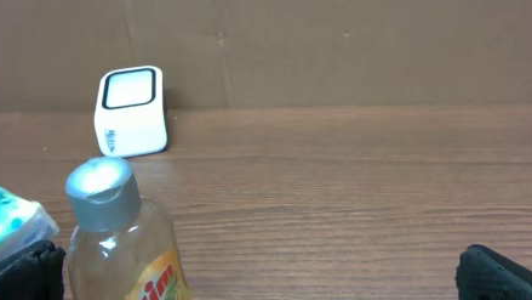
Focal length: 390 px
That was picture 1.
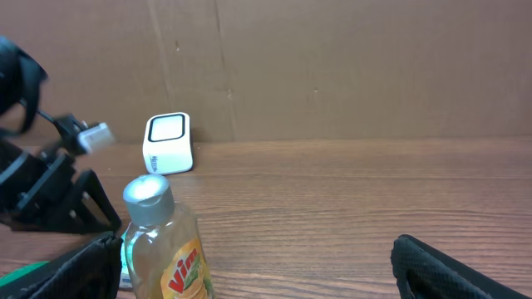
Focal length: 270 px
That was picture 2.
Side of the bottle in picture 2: left.
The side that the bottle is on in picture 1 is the left.
